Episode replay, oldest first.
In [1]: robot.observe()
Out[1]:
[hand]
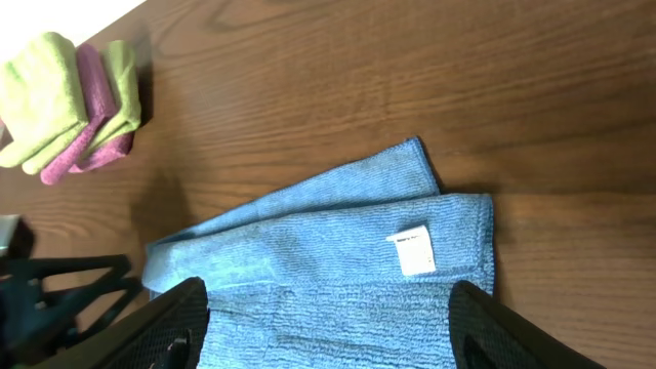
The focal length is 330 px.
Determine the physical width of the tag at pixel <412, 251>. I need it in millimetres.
21 mm, roughly.
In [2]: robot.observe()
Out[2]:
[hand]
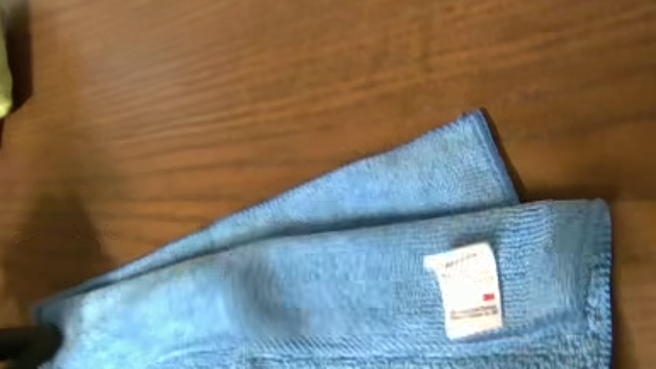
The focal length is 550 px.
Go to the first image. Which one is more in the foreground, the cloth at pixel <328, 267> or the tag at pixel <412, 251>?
It's the tag.
